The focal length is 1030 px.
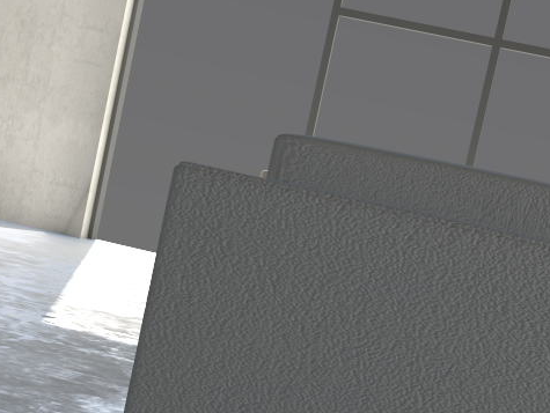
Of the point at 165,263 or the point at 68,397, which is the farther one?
the point at 68,397

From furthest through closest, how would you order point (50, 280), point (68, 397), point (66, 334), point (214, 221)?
point (50, 280) → point (66, 334) → point (68, 397) → point (214, 221)

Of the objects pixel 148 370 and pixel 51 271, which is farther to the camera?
pixel 51 271

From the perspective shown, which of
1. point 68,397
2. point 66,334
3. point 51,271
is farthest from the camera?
point 51,271

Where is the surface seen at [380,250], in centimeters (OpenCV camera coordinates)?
(11, 5, 108)

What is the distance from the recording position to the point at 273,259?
1102 millimetres

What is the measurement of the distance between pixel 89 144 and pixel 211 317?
5684 millimetres

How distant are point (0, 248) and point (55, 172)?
156 cm

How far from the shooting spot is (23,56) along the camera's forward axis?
678 cm

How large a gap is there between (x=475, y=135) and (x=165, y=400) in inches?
213

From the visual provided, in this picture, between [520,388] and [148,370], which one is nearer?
[520,388]

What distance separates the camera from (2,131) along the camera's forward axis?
6.79 meters

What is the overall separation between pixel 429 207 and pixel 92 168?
5.69 m

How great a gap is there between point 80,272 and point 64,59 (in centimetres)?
224

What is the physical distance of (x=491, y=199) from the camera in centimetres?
112

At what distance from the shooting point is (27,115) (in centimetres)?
676

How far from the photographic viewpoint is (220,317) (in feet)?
3.65

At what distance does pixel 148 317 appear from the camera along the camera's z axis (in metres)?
1.13

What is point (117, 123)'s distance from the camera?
6811 millimetres

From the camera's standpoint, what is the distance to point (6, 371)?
8.43 feet

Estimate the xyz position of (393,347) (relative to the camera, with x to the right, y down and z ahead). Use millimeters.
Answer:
(125, 149, 1072)

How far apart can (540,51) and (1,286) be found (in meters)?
3.72

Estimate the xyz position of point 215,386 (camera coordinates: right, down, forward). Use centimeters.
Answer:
(-6, 20, 111)
